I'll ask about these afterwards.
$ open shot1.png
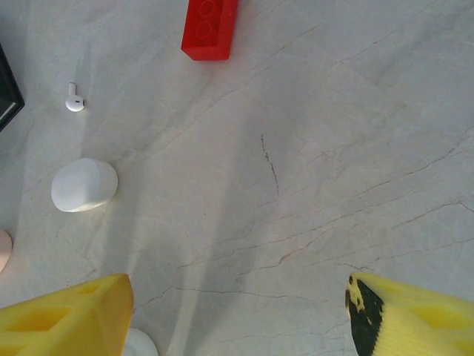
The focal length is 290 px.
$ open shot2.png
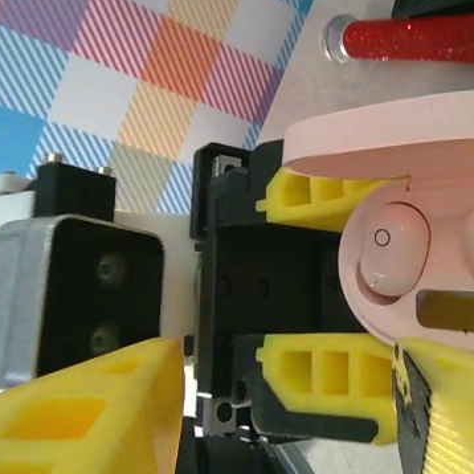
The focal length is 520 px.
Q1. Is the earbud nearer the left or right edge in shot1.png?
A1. Left.

